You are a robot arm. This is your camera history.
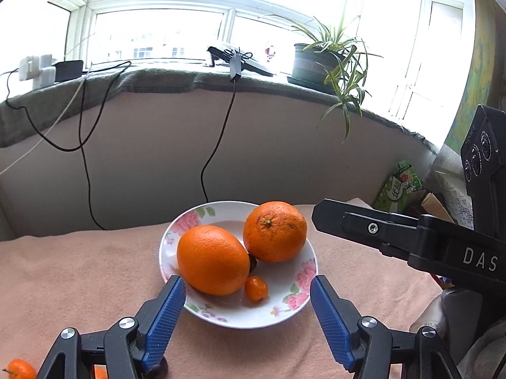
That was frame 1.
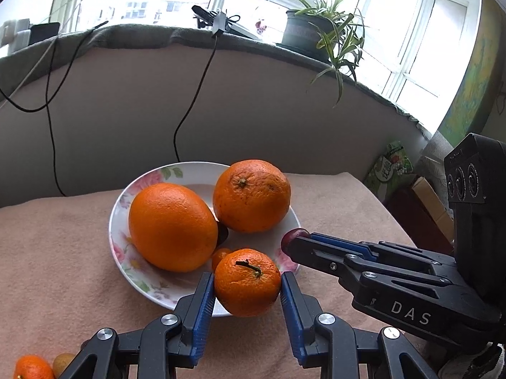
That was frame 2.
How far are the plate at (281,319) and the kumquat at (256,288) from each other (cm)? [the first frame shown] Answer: ~4.4 cm
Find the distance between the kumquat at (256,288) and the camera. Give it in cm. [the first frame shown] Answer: ~21.6 cm
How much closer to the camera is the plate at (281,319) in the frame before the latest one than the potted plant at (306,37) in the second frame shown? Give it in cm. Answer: 16.1 cm
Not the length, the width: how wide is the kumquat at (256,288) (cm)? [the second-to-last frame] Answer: ~2.4 cm
